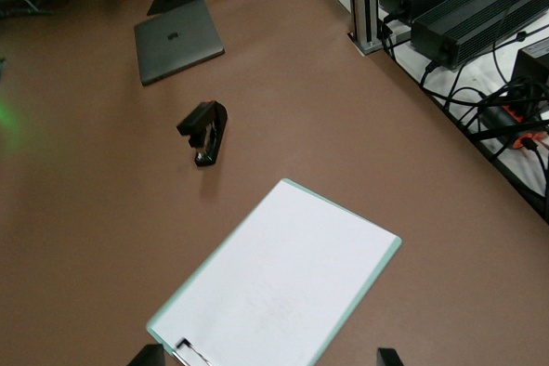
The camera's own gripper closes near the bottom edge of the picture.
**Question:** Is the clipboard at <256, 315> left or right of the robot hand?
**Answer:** left

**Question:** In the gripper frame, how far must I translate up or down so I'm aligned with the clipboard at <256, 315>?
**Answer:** down: 3.8 inches

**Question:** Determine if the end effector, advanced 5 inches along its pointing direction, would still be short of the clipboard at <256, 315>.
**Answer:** yes

